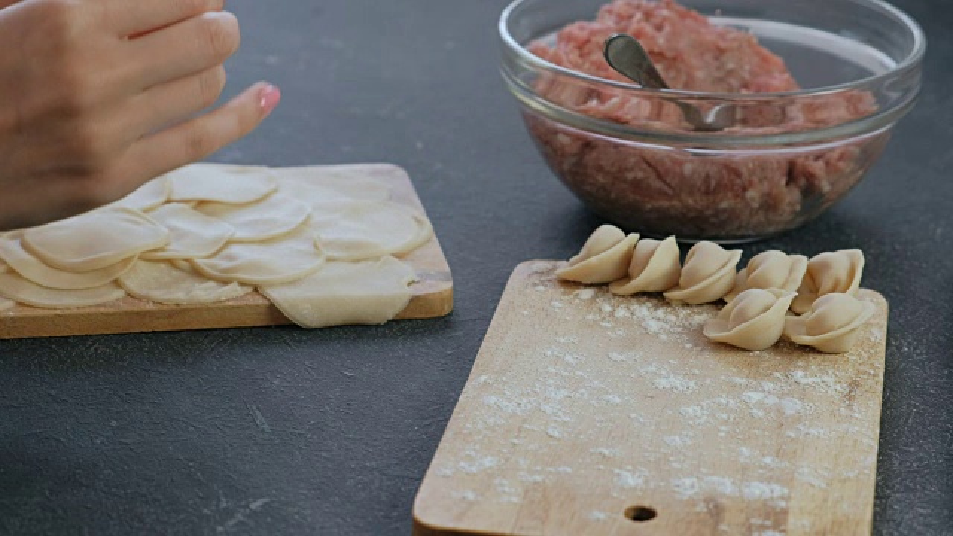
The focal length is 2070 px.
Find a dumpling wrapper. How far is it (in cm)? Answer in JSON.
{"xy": [346, 294], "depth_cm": 101.7}
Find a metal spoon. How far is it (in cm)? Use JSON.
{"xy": [649, 78], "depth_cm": 109.9}
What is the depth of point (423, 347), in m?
1.008
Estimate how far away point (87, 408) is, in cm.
94.9
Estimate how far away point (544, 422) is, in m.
0.919
